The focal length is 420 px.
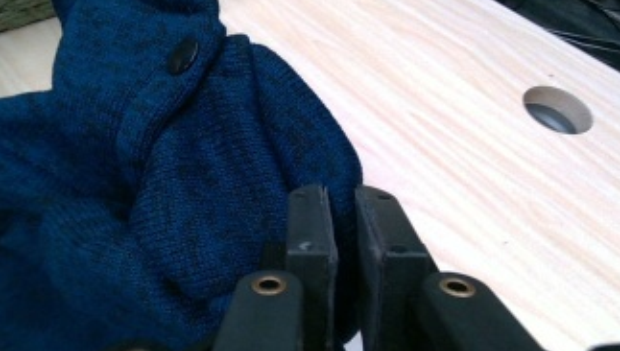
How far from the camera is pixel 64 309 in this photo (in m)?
0.18

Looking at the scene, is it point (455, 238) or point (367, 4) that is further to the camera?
point (367, 4)

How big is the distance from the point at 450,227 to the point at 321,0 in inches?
9.20

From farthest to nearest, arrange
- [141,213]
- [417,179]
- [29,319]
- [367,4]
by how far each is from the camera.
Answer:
[367,4]
[417,179]
[29,319]
[141,213]

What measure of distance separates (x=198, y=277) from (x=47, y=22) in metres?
0.32

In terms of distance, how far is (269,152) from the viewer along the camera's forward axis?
0.361 feet

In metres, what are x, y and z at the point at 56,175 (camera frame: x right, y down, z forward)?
(-0.076, 0.000, 0.122)

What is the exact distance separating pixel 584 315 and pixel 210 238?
0.690 feet

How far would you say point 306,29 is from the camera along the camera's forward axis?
340mm

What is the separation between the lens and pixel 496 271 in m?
0.23

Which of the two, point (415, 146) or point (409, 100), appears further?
point (409, 100)

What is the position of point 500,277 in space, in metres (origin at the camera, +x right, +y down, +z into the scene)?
(0.101, 0.054, 0.224)

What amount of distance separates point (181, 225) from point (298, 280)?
1.58 inches

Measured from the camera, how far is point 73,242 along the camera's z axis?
0.10 meters

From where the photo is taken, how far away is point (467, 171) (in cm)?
26.6

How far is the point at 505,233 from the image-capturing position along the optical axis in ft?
0.79

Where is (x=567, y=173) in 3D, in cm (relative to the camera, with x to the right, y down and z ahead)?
(16.6, -0.1, 27.4)

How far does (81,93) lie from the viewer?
112mm

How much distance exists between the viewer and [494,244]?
236 mm

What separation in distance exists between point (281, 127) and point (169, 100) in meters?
0.03

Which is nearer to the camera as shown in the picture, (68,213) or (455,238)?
(68,213)

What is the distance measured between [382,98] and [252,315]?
0.26 metres

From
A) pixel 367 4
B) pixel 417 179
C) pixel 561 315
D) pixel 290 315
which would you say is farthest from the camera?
pixel 367 4
